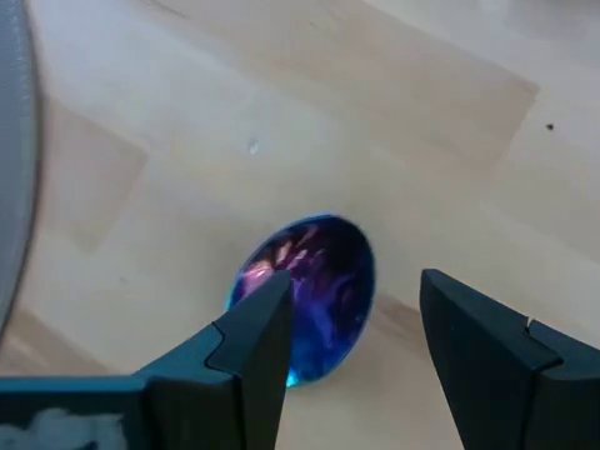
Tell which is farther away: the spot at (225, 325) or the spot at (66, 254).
The spot at (66, 254)

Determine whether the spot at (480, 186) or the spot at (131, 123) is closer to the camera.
The spot at (480, 186)

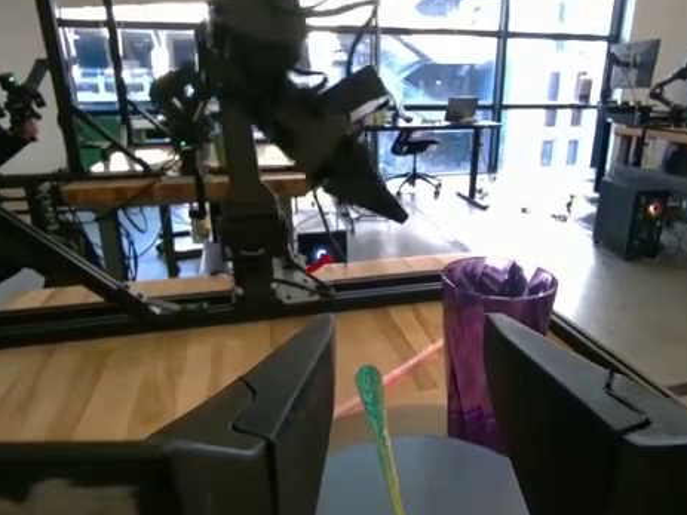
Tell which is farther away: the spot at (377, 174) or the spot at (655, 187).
The spot at (655, 187)

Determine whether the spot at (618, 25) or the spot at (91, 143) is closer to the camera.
The spot at (91, 143)

